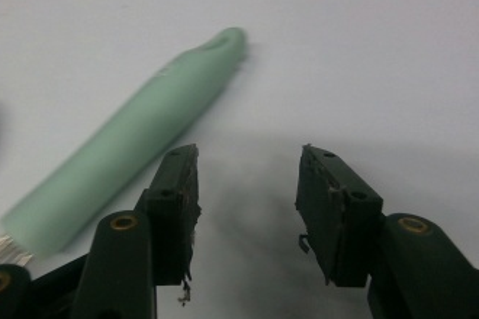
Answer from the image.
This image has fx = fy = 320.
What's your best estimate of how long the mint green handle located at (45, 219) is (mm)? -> 137 millimeters
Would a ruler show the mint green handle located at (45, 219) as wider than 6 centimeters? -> no
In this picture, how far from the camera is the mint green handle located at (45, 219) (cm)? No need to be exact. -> 12 centimeters
